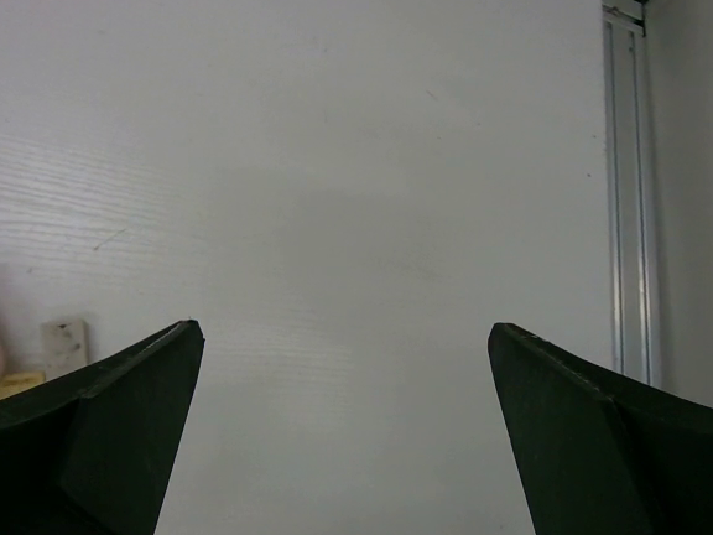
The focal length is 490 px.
[request] Is the surface at 52,233 more remote from the camera than the surface at 686,484?
[reply] Yes
[request] Looking at this photo, what's the depth of the surface at 260,86 (cm)? Number only.
[reply] 33.3
[request] Straight-line distance, the surface at 379,420 to the surface at 52,233 (cm)? Number only.
[reply] 22.7
[request] In this picture, how far from the camera is the surface at 536,291 (cm)? Number only.
[reply] 38.0
[request] Which is nearest the camera out of the surface at 379,420 and the surface at 82,254?
[reply] surface at 82,254
[request] How far away does the surface at 147,316 sit from the point where this was shot (cm)? Number only.
[reply] 28.0
[request] distance the surface at 82,254 and the surface at 536,291
In cm, please. Number only.
[reply] 31.6
